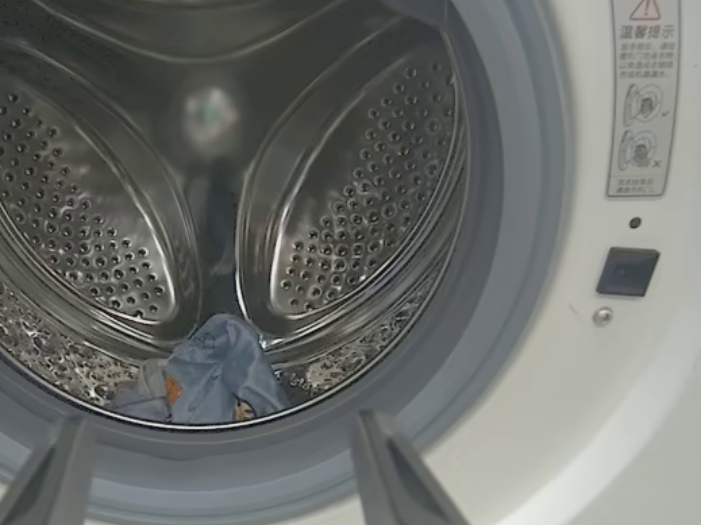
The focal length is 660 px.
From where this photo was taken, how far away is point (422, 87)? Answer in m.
about 0.605 metres
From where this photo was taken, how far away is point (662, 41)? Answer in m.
about 0.259 metres
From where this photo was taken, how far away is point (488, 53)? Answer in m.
about 0.265 metres
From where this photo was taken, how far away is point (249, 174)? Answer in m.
about 0.619 metres
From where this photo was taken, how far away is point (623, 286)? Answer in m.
about 0.293 metres
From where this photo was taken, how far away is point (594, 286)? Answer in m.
about 0.292 metres
